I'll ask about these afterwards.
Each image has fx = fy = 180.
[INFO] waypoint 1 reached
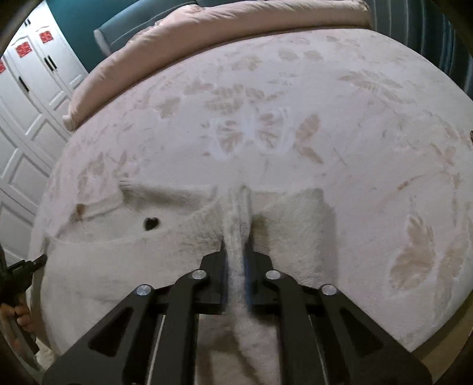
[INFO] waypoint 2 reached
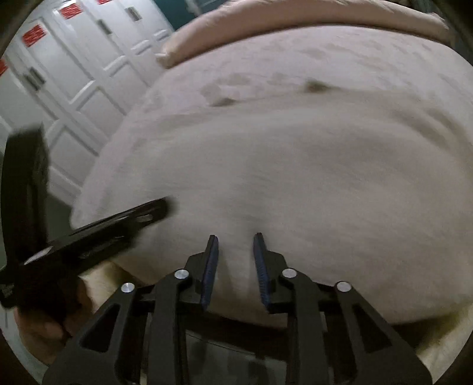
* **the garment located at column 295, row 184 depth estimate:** 14 centimetres
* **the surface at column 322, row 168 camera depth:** 14 centimetres
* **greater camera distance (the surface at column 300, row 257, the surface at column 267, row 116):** the surface at column 267, row 116
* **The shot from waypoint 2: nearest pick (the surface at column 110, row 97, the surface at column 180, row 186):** the surface at column 180, row 186
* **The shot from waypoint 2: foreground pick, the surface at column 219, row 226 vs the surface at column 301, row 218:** the surface at column 301, row 218
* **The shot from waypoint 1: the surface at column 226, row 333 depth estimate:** 10 centimetres
